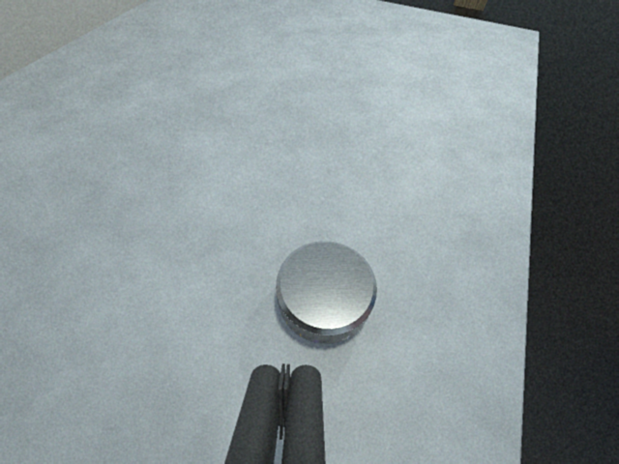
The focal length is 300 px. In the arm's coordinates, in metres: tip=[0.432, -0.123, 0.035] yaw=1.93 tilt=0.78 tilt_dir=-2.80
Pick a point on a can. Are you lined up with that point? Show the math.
Can: at (325, 291)
Where the gripper would land, going straight down: (293, 409)
Error right in the image ≈ 0.024 m
Error up in the image ≈ 0.082 m
Image right, in the arm's axes = (cos(yaw), sin(yaw)) = (cos(1.93), sin(1.93)) = (-0.352, 0.936)
Image up, in the arm's axes = (-sin(yaw), cos(yaw)) = (-0.936, -0.352)
Move = error right × image right + error up × image up = 0.024 × (-0.352, 0.936) + 0.082 × (-0.936, -0.352) = (-0.085, -0.006) m
New position = tip + move = (0.432, -0.123) + (-0.085, -0.006) = (0.347, -0.129) m
Distance to move = √((-0.085)² + (-0.006)²) = 0.085 m
Lined up (within 0.02 m)? 0.085 ≥ 0.02, so no
